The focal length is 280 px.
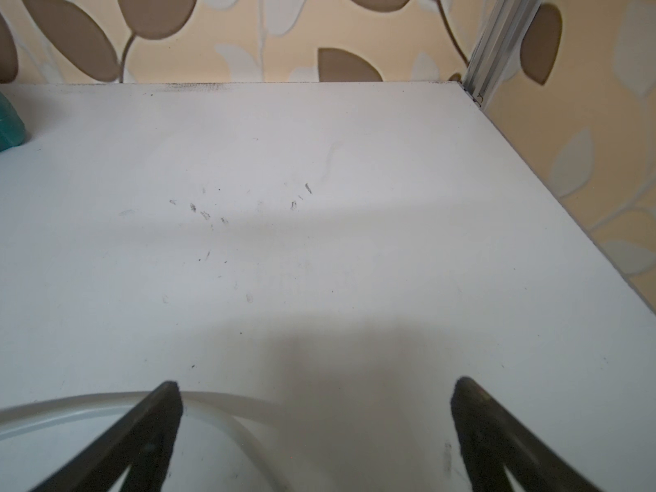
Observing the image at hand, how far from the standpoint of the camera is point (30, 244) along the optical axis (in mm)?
191

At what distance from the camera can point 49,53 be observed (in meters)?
0.317

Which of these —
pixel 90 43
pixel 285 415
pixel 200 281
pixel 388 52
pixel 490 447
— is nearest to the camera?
pixel 490 447

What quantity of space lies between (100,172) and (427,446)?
1.048 feet

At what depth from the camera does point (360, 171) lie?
27.3cm

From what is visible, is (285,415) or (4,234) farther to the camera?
(4,234)

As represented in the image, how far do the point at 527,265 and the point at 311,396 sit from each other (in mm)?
190

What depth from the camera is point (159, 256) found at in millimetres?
194

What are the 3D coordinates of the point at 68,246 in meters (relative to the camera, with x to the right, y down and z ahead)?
(-0.192, 0.000, 0.192)

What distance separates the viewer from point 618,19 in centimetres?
23.4

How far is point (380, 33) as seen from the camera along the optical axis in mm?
392

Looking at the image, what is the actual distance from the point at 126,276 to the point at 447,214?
0.258 meters

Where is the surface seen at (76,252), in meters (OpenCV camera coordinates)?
(-0.184, 0.004, 0.190)

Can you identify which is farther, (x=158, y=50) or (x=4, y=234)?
(x=158, y=50)

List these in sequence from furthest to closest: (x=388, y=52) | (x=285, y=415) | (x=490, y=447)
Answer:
(x=388, y=52)
(x=285, y=415)
(x=490, y=447)

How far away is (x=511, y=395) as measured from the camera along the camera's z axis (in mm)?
164

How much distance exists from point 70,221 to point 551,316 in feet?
1.186

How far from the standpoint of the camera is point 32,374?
0.471ft

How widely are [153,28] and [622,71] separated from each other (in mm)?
482

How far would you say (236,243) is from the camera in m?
0.207

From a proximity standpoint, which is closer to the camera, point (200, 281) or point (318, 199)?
point (200, 281)

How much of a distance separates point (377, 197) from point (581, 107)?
0.206 m

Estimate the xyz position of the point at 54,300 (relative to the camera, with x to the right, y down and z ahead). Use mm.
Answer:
(-177, 33, 168)
